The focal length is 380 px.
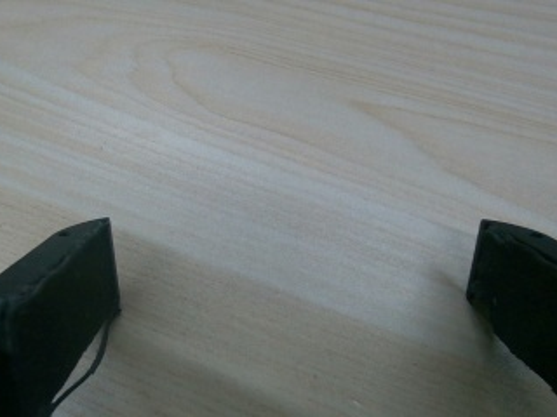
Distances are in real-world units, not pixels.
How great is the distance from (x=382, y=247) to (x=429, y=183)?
0.027m

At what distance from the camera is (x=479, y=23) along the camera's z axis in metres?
0.153

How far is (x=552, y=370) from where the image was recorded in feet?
0.231

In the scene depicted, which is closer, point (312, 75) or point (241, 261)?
point (241, 261)

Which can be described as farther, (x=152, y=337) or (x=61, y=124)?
(x=61, y=124)

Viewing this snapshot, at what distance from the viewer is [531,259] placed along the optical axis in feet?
0.237

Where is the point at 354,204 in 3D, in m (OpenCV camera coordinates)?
(0.022, -0.001, 0.112)

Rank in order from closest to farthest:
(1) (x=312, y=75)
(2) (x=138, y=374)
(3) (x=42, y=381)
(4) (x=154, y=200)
(3) (x=42, y=381) → (2) (x=138, y=374) → (4) (x=154, y=200) → (1) (x=312, y=75)

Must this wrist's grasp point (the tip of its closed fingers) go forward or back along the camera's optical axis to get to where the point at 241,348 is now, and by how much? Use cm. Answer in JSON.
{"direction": "back", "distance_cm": 2.1}

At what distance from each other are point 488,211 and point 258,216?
2.65 inches

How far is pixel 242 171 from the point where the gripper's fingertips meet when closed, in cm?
2.4

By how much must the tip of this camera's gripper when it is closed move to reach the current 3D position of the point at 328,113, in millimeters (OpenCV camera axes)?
(14, -40, 15)

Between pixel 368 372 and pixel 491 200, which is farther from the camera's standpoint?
pixel 491 200

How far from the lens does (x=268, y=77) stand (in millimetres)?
134

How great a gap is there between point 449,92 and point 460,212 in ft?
0.155

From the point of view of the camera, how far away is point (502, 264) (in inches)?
3.13

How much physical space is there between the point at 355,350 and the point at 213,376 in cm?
3.5

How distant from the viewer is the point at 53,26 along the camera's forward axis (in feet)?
0.466

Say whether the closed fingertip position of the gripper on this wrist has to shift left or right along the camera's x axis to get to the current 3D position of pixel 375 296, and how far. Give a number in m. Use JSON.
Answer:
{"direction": "right", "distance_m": 0.022}

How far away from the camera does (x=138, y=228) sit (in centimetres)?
10.5

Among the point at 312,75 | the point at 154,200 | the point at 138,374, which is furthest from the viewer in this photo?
the point at 312,75

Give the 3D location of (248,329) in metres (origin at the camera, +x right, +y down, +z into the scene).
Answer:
(-0.008, 0.030, 0.094)

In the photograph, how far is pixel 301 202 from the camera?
112 millimetres

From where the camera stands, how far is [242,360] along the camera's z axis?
0.091 metres

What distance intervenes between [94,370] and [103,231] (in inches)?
1.47

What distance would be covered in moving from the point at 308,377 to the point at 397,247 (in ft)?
0.140

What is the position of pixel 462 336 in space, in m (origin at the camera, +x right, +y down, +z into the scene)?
(0.046, 0.032, 0.096)
